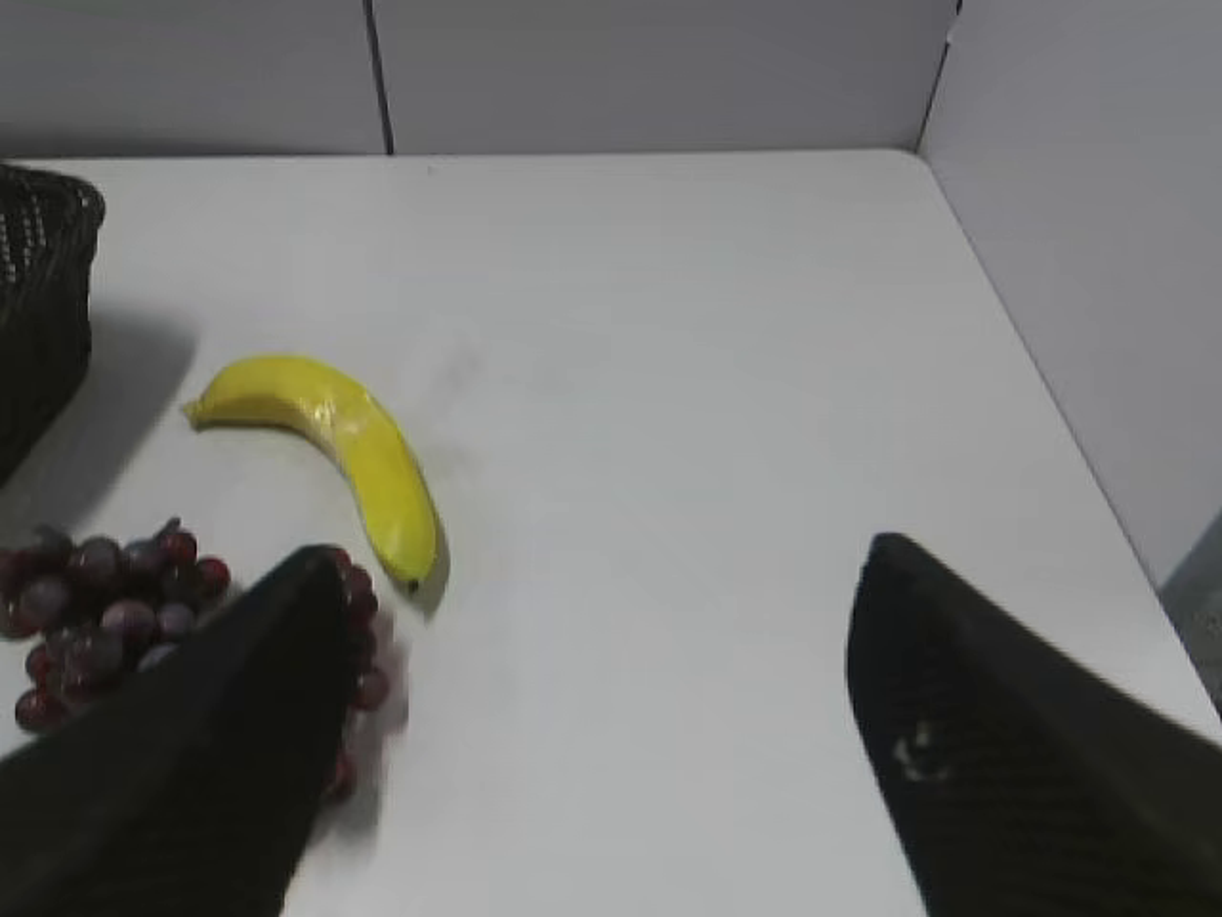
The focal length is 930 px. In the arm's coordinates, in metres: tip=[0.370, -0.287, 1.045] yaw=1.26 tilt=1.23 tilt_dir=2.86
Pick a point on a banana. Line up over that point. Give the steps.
Banana: at (344, 453)
Spot straight below the gripper: below the picture
Error right in the picture ≈ -0.145 m
Error up in the picture ≈ 0.266 m
Picture right, in the arm's axes = (cos(yaw), sin(yaw)) = (cos(1.26), sin(1.26)) = (0.306, 0.952)
Picture up, in the arm's axes = (-sin(yaw), cos(yaw)) = (-0.952, 0.306)
Move = error right * picture right + error up * picture up = -0.145 * (0.306, 0.952) + 0.266 * (-0.952, 0.306) = (-0.298, -0.057) m
Target = tip + move = (0.370, -0.287) + (-0.298, -0.057) = (0.072, -0.344) m
Distance to move = sqrt((-0.298)^2 + (-0.057)^2) = 0.303 m
Already lined up (within 0.02 m)? 0.303 >= 0.02, so no
